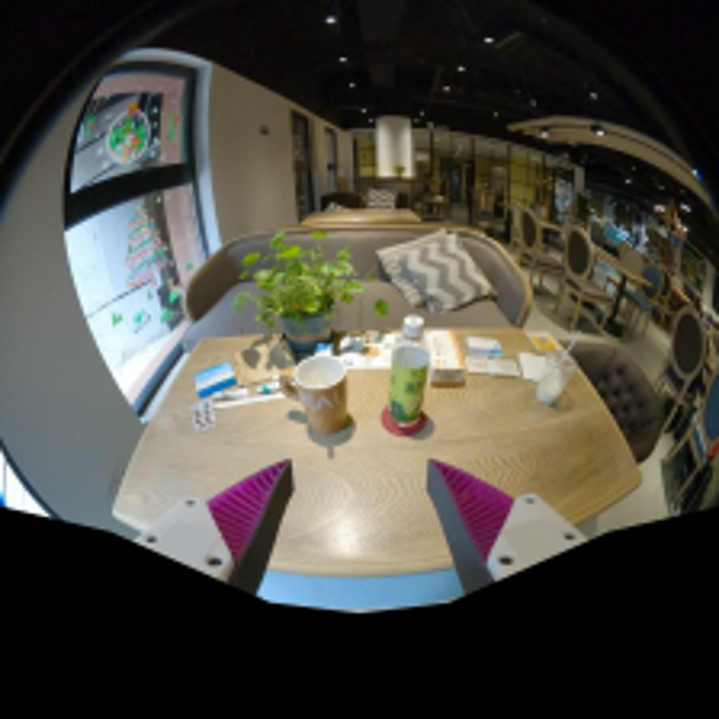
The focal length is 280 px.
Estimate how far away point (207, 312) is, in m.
1.367
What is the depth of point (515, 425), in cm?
51.0
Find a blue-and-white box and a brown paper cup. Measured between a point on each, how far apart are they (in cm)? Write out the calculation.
Blue-and-white box: pixel (210, 383), depth ≈ 60.0 cm
Brown paper cup: pixel (322, 393), depth ≈ 44.4 cm
Offset across the image ≈ 29.9 cm
Depth offset = 60.0 - 44.4 = 15.6 cm
Distance = sqrt(offset across the image^2 + depth offset^2) = sqrt(29.9^2 + 15.6^2) = 33.7 cm
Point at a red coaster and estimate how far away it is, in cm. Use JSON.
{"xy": [396, 425], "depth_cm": 53.1}
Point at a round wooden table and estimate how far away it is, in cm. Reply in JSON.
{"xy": [370, 483], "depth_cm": 43.5}
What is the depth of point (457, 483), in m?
0.114
